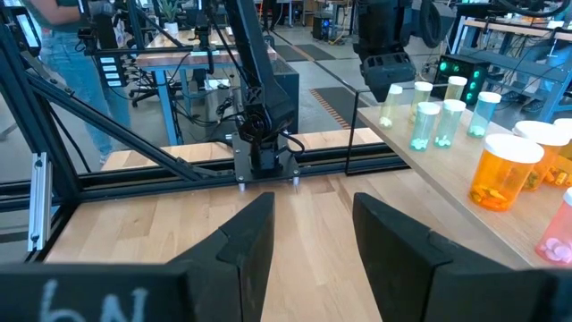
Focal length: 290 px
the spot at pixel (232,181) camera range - 57 centimeters.
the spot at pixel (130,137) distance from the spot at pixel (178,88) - 238 centimeters.
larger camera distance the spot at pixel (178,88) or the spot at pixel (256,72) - The spot at pixel (178,88).
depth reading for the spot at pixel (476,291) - 5 centimeters.
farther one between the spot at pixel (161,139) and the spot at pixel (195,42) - The spot at pixel (161,139).
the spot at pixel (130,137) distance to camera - 48 centimeters.
